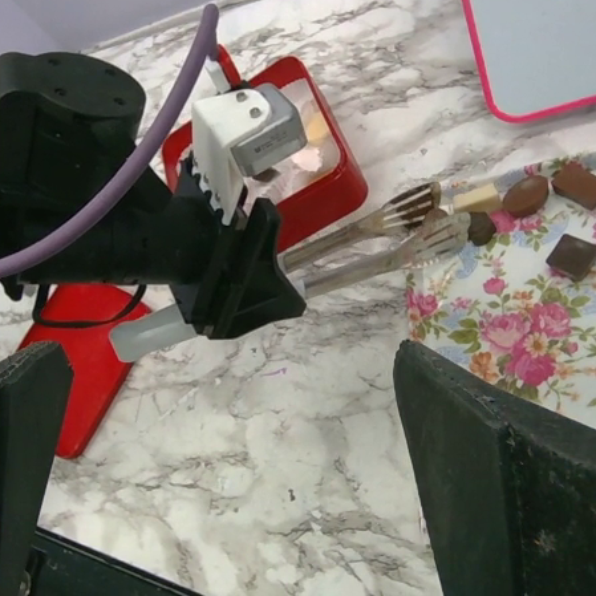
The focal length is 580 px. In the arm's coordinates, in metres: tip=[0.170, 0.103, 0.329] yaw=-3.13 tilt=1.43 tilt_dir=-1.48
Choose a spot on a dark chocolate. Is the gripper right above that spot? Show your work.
Dark chocolate: pixel (579, 185)
Spot straight below the gripper: (487, 517)
Error right in the image ~ 0.119 m
Error up in the image ~ 0.220 m
Image right, in the arm's axes = (cos(yaw), sin(yaw)) = (cos(-3.13), sin(-3.13)) = (-1.000, -0.012)
Image up, in the arm's axes = (-sin(yaw), cos(yaw)) = (0.012, -1.000)
Move = error right * image right + error up * image up = 0.119 * (-1.000, -0.012) + 0.220 * (0.012, -1.000) = (-0.116, -0.221) m
Target = tip + move = (0.170, 0.103) + (-0.116, -0.221) = (0.054, -0.118) m
Distance to move = sqrt((-0.116)**2 + (-0.221)**2) = 0.250 m
Lined up (within 0.02 m)? 0.250 >= 0.02, so no
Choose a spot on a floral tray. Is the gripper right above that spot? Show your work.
Floral tray: pixel (587, 347)
Spot straight below the gripper: (487, 517)
Error right in the image ~ 0.089 m
Error up in the image ~ 0.101 m
Image right, in the arm's axes = (cos(yaw), sin(yaw)) = (cos(-3.13), sin(-3.13)) = (-1.000, -0.012)
Image up, in the arm's axes = (-sin(yaw), cos(yaw)) = (0.012, -1.000)
Move = error right * image right + error up * image up = 0.089 * (-1.000, -0.012) + 0.101 * (0.012, -1.000) = (-0.088, -0.102) m
Target = tip + move = (0.170, 0.103) + (-0.088, -0.102) = (0.082, 0.001) m
Distance to move = sqrt((-0.088)**2 + (-0.102)**2) = 0.135 m
Lined up (within 0.02 m)? 0.135 >= 0.02, so no
